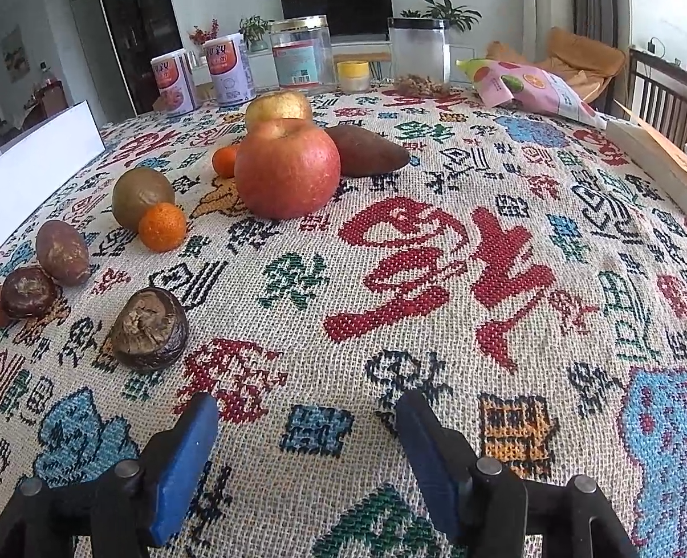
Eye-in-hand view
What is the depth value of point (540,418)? Approx. 0.112 metres.
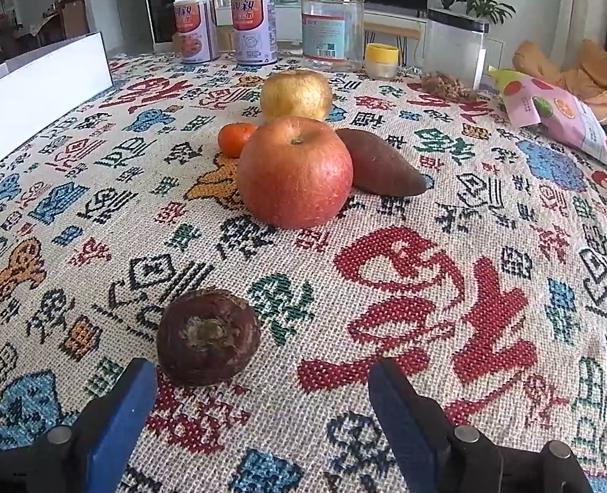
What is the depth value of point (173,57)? Approx. 0.573 metres.
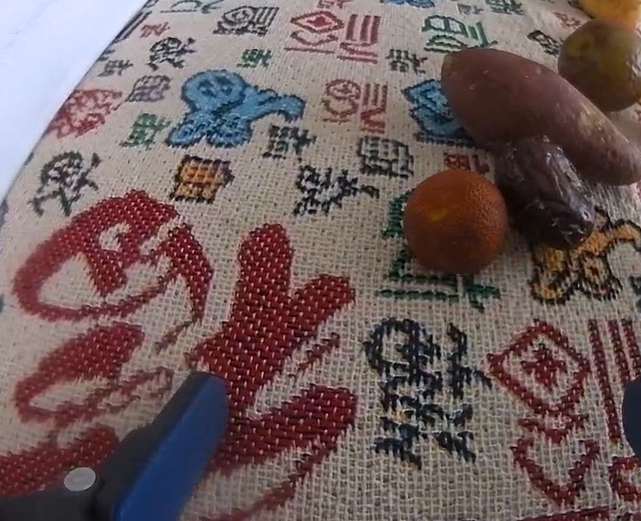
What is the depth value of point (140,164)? Approx. 0.179 metres.
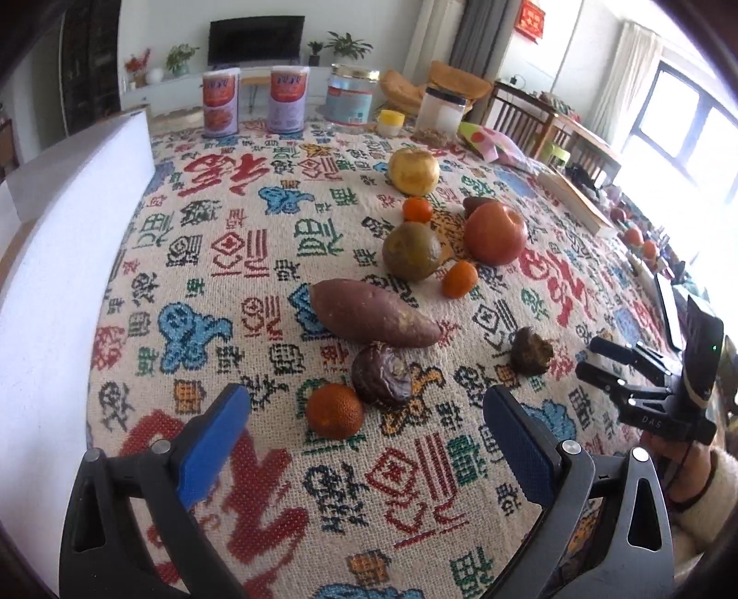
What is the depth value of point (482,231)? Approx. 0.254 metres.
